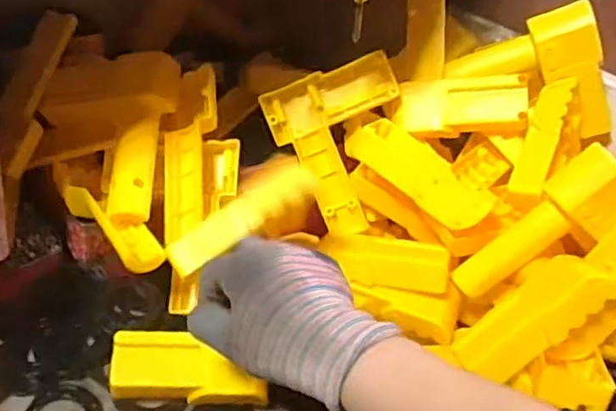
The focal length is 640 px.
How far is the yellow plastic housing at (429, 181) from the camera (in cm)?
51.2
